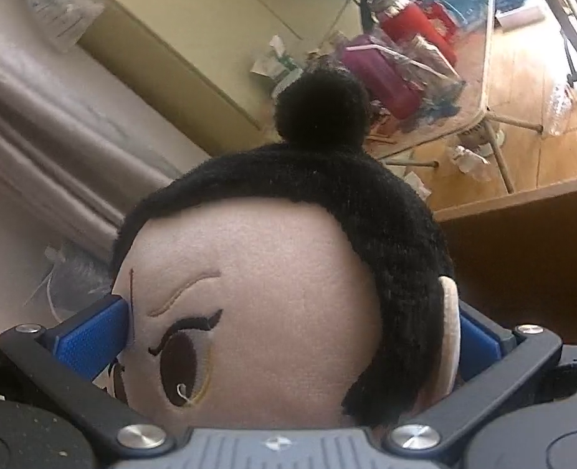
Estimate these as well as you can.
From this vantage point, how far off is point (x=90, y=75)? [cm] Approx. 116.8 cm.
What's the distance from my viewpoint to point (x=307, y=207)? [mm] Approx. 106 mm.
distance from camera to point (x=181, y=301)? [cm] Approx. 10.7 cm.
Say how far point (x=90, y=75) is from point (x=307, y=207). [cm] Approx. 127.9 cm.
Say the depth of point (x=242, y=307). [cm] Approx. 10.1 cm.
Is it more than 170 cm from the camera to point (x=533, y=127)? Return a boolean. False
